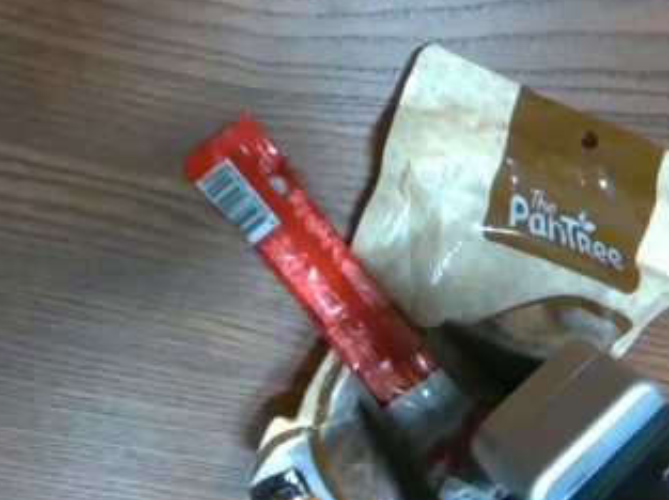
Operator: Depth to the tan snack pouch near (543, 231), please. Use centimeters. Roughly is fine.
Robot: Approximately 27 centimeters
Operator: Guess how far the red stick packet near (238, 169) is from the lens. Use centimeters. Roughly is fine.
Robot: Approximately 27 centimeters
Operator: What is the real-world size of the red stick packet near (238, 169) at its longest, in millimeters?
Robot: Approximately 125 millimeters
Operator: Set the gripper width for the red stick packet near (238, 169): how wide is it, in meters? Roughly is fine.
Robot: Approximately 0.03 meters
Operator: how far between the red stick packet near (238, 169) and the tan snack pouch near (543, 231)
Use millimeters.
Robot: Approximately 120 millimeters
